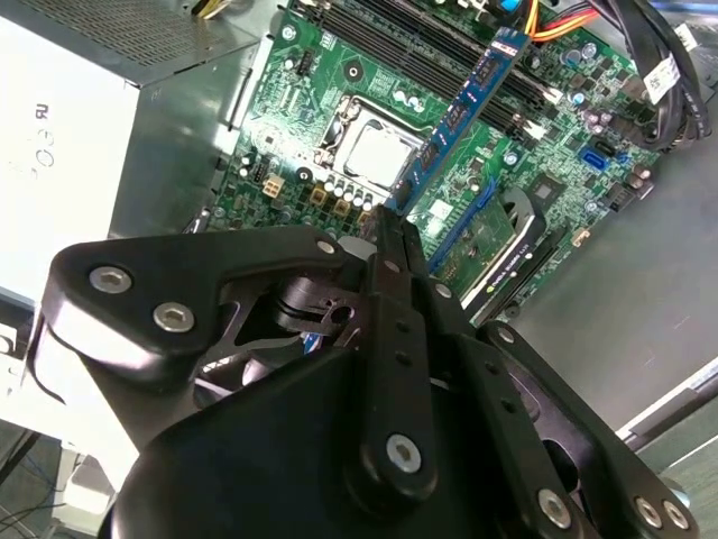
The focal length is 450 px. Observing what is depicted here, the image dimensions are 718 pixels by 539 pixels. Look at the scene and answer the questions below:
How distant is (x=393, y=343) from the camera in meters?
0.088

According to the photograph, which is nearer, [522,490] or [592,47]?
[522,490]

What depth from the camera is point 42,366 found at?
0.079 meters

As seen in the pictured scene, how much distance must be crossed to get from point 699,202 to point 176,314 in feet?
0.913

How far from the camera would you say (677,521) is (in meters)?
0.082

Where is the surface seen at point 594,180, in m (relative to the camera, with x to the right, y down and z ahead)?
(0.155, -0.056, 0.289)

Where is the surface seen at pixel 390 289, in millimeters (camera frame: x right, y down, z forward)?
(9, 6, 121)

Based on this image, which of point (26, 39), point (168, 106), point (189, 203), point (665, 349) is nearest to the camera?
point (26, 39)

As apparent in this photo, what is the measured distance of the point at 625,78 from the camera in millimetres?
257

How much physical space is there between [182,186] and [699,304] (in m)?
0.279

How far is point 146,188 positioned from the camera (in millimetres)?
195

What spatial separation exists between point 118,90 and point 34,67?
0.027 metres

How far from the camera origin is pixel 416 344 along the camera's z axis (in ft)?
0.301

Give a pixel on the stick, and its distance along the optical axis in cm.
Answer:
(460, 112), 17.0 cm

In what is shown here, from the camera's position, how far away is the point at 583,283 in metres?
0.300

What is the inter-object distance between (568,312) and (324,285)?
0.241 m

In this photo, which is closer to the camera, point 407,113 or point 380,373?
point 380,373

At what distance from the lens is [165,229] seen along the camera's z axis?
0.860 feet
